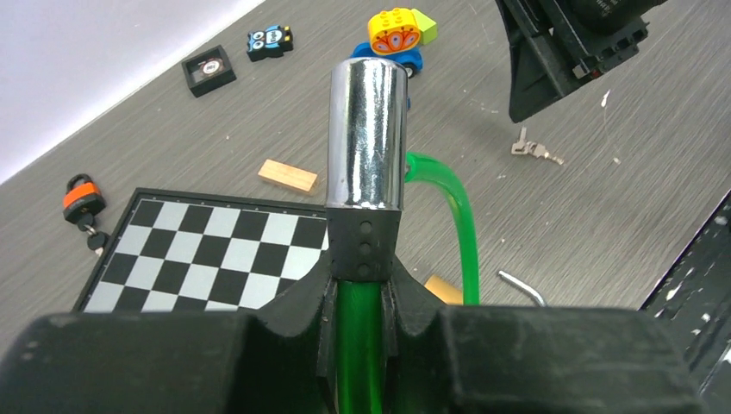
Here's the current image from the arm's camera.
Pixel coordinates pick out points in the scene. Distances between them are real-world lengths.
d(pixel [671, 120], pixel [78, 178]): 75.7cm
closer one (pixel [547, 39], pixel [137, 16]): pixel [547, 39]
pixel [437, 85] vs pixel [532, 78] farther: pixel [437, 85]
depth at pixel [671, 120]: 41.4cm
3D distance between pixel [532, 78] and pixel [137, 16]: 58.1cm
